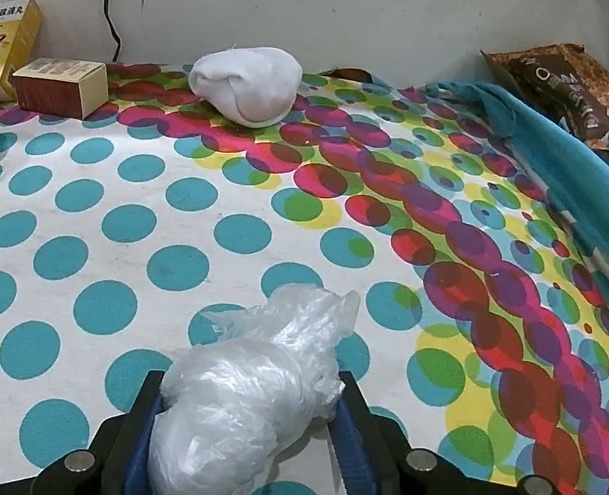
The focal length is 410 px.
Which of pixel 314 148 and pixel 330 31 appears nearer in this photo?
pixel 314 148

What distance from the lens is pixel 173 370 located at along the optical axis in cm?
9.8

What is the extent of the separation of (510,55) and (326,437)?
0.340 m

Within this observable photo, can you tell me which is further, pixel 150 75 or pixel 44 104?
pixel 150 75

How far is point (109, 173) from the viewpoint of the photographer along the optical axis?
0.187 meters

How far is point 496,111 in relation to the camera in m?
0.298

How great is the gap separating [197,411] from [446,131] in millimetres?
273

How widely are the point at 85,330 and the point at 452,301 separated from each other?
14.7 cm

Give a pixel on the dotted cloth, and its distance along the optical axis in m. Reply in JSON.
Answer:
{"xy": [50, 258], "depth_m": 0.145}

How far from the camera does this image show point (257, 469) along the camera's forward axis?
81mm

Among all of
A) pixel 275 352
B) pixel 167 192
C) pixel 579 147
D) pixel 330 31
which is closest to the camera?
pixel 275 352

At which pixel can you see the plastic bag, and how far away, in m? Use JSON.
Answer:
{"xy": [244, 399], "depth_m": 0.088}

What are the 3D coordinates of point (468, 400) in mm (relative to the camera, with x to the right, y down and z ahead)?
(63, 55, 137)

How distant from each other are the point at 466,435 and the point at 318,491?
0.189 ft

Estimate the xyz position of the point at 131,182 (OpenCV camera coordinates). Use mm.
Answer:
(-82, -32, 185)

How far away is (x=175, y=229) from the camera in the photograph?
168mm

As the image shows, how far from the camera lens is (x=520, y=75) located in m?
0.278

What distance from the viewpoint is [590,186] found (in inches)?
8.32

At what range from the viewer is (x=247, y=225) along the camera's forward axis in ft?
0.583
